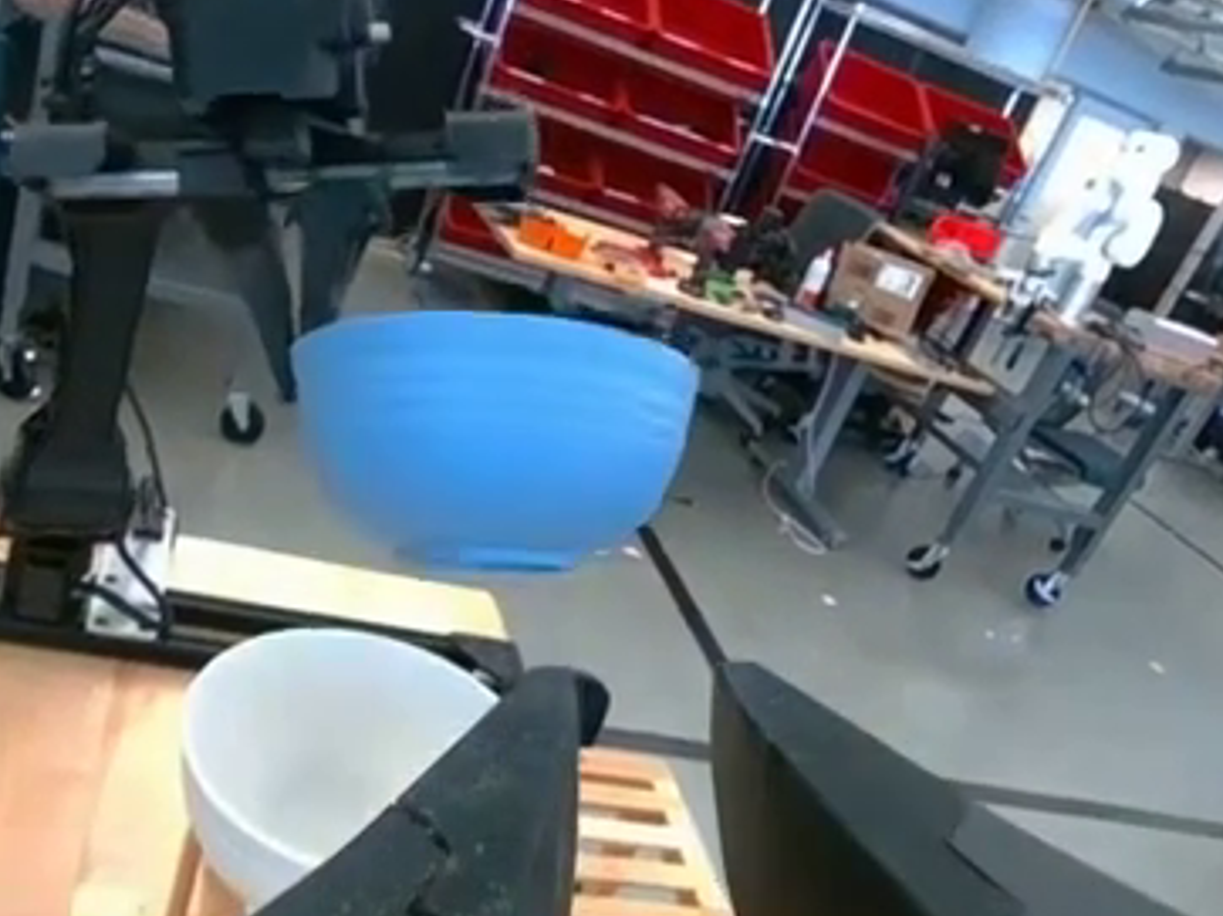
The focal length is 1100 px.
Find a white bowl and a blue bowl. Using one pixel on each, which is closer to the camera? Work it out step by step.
White bowl: at (329, 711), depth ≈ 48.7 cm
Blue bowl: at (494, 424), depth ≈ 34.0 cm
Compare the depths: 34.0 < 48.7
Closer: blue bowl
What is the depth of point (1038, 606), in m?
3.86
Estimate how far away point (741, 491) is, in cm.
388.2
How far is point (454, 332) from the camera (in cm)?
33.8
